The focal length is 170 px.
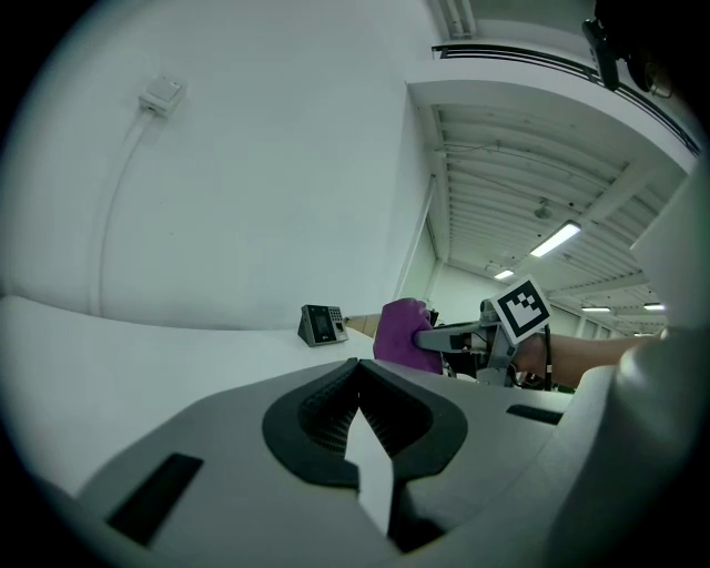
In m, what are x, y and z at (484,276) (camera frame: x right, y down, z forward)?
(3.710, -0.178, 4.192)

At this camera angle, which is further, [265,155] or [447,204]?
[447,204]

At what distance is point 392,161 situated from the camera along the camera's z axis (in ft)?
3.078

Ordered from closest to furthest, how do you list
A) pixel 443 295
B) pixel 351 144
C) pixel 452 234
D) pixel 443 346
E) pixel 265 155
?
1. pixel 443 346
2. pixel 265 155
3. pixel 351 144
4. pixel 452 234
5. pixel 443 295

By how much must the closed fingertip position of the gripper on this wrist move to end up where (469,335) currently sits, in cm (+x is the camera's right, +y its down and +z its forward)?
(14.6, 1.9, 8.8)

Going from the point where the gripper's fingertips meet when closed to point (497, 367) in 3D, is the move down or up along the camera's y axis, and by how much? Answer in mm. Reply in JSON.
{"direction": "down", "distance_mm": 54}

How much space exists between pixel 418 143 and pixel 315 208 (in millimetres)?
1329

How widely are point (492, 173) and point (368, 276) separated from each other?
196.9 cm

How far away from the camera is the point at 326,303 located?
0.861 metres

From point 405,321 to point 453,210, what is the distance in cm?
322.4

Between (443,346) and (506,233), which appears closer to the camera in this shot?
(443,346)

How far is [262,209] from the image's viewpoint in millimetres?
443

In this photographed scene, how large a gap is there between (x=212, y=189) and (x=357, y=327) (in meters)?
1.152

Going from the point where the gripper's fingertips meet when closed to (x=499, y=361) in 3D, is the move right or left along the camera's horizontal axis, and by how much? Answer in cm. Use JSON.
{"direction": "right", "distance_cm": 16.8}

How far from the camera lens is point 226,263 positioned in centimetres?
40.4

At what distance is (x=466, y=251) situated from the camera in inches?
159.96

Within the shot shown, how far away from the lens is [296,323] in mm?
712

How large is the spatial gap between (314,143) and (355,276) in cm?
71.9

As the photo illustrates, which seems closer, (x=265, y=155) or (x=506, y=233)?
(x=265, y=155)

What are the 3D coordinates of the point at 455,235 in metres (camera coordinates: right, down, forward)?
(2.370, -1.136, 3.611)

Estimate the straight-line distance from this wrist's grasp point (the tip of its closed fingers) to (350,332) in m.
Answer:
0.632

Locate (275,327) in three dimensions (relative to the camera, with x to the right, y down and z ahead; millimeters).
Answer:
(-325, 181, 622)

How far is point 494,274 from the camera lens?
3871 millimetres

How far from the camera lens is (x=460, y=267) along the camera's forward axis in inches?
170.43

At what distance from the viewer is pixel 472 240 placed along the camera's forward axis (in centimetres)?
340.8

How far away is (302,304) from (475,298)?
16.185ft

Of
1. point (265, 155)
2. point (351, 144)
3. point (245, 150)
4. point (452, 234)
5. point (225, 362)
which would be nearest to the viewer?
point (225, 362)
